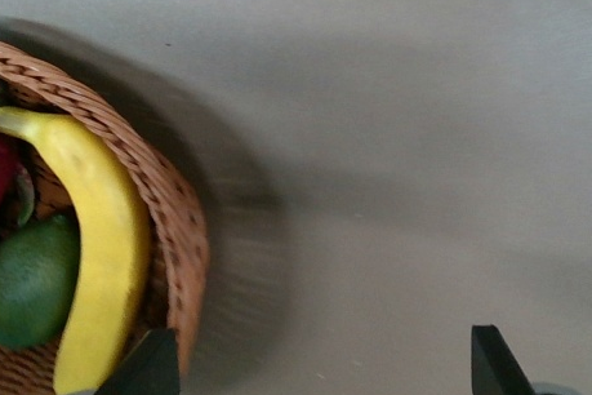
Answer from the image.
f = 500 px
- To approach the banana at 115,231 from its side facing toward the gripper, should you come in from the right or left, in the camera's view?
= right
- Relative to the banana at 115,231, is a leftward gripper move in the camera view a move toward or away from it?
= toward
